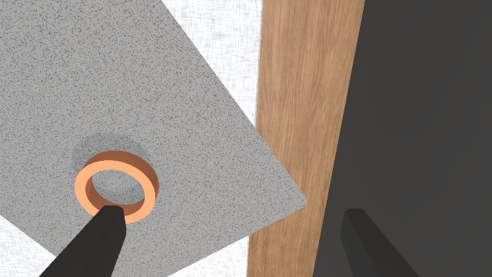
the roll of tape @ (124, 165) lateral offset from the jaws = Left 5.6 inches
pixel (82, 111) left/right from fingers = Left 7.4 inches
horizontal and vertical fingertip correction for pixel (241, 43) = Right 0.2 inches; up 0.3 inches
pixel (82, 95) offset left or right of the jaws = Left 7.3 inches
